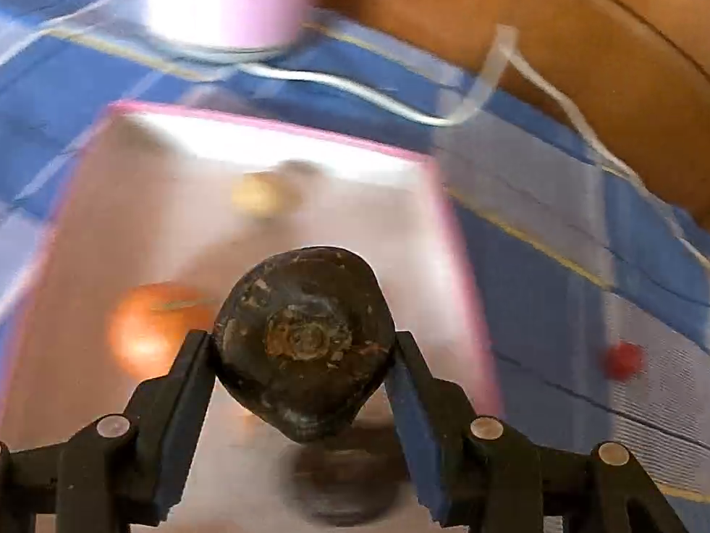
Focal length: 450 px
the dark fruit near <302, 334> width across (cm):
4.3
camera range to the dark fruit near <302, 334> (cm):
10.3
